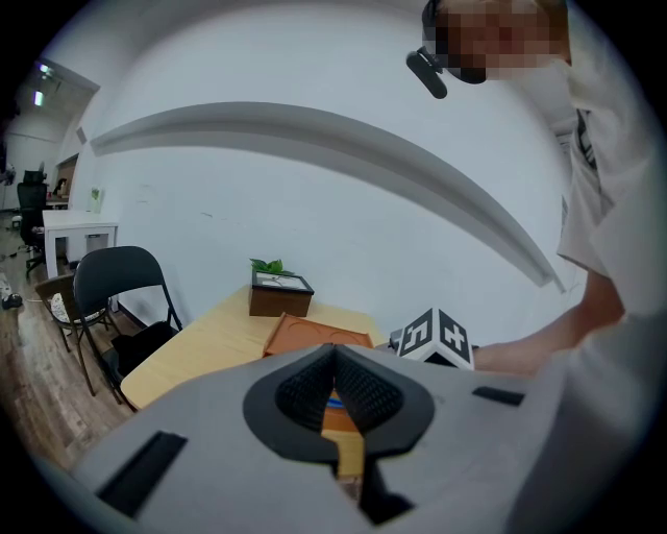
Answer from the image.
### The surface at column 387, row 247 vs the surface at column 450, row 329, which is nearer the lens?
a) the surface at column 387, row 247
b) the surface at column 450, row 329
b

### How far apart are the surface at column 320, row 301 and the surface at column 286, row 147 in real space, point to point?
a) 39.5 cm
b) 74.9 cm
b

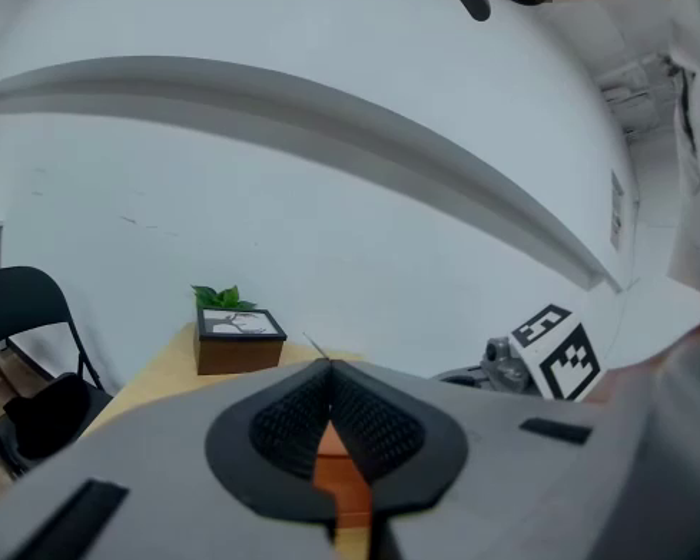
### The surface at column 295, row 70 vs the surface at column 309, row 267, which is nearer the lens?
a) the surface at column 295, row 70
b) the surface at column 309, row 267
a

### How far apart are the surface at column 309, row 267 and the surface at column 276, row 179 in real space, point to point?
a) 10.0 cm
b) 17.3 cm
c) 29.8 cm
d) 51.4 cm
c

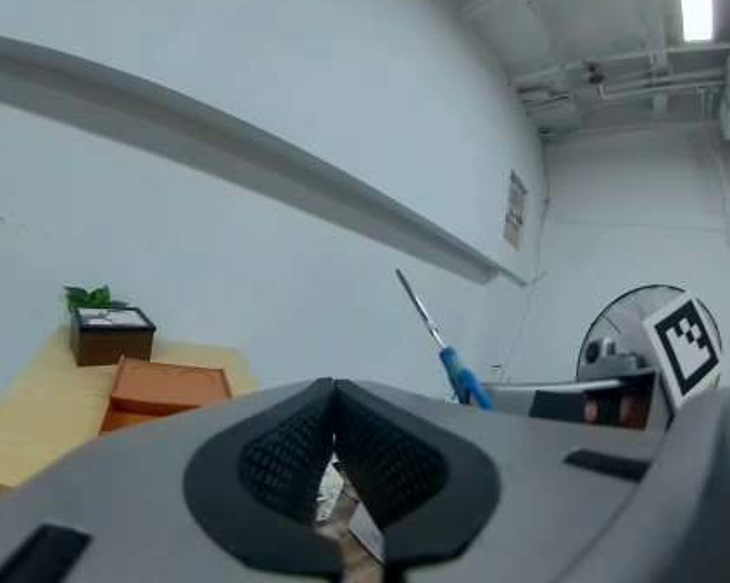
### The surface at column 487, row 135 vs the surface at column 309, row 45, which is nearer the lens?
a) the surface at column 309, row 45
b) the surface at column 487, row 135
a

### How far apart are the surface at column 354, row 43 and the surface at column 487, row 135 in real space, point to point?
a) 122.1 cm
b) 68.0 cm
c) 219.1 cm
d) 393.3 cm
a

